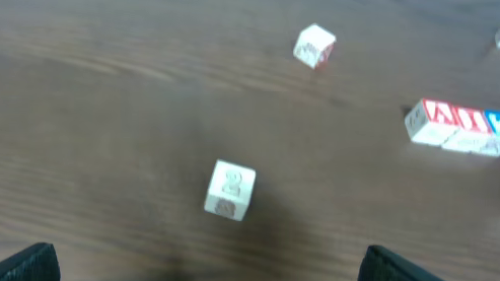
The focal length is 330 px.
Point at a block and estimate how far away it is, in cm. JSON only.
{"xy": [234, 178], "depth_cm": 24.0}
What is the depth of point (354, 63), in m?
0.385
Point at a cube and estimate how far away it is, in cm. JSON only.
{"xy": [315, 43], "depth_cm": 35.1}
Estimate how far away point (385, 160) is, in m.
0.305
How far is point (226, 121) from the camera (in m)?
0.313
